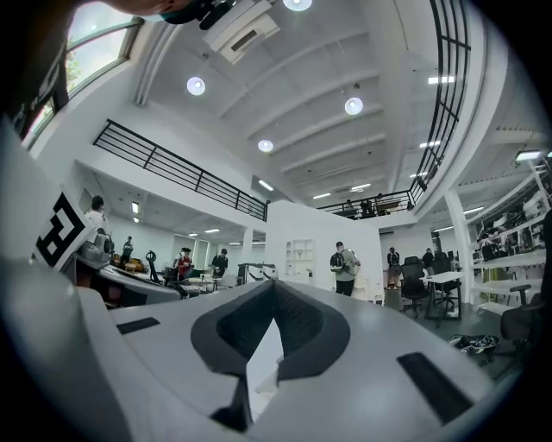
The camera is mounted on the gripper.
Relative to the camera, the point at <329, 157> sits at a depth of 5287 mm.
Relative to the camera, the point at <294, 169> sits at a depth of 6203 mm.
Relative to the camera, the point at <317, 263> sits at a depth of 3442 mm.
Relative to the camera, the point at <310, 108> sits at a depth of 3532 mm.
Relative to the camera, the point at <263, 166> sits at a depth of 5435 mm.
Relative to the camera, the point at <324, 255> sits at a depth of 3413 mm.
